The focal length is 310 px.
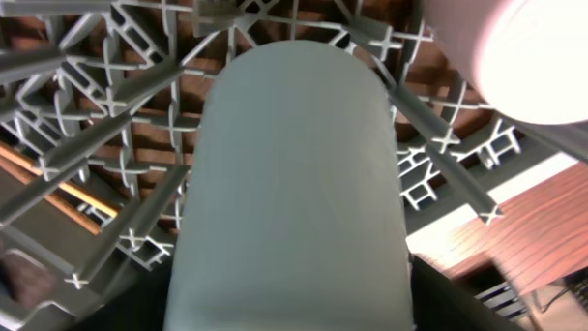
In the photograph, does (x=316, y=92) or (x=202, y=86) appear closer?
(x=316, y=92)

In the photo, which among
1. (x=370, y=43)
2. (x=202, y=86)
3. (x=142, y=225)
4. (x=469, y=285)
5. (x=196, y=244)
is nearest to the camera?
(x=196, y=244)

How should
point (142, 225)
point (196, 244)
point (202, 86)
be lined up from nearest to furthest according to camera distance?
point (196, 244)
point (142, 225)
point (202, 86)

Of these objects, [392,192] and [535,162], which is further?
[535,162]

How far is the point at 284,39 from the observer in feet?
0.649

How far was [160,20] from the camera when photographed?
0.637ft

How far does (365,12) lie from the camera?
192 mm

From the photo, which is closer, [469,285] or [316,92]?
[316,92]

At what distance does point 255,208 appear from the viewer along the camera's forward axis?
0.077m

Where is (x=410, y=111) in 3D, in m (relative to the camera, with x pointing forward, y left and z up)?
(0.180, -0.067, 0.031)

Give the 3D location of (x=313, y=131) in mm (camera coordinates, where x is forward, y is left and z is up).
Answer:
(87, -5, 9)

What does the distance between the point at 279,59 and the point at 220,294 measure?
0.071 metres

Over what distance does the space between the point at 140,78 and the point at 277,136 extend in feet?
0.344

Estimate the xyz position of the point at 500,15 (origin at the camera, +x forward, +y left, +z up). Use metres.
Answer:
(0.092, -0.061, 0.044)

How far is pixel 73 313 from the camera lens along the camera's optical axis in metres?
0.217

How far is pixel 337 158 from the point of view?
0.279 feet

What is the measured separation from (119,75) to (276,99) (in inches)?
6.22

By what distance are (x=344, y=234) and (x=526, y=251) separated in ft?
1.016

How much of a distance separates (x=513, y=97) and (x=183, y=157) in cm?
20.5

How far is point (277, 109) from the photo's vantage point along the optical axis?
0.296 feet

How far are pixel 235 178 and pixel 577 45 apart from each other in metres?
0.104

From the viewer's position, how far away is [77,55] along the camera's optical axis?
199 mm

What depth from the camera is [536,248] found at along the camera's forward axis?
11.58 inches
